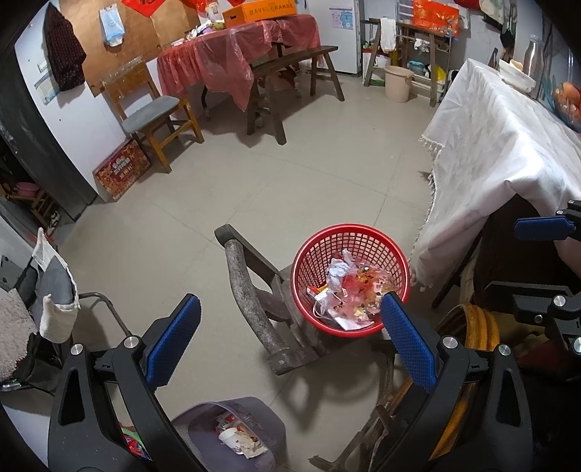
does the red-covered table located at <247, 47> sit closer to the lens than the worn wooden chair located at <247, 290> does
no

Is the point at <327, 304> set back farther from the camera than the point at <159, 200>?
no

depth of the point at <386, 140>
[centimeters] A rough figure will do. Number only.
121

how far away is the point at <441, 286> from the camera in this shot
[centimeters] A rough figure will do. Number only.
70

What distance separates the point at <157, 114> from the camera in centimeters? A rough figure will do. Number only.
100

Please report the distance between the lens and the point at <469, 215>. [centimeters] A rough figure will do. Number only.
19

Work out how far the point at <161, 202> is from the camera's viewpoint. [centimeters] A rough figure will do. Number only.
117

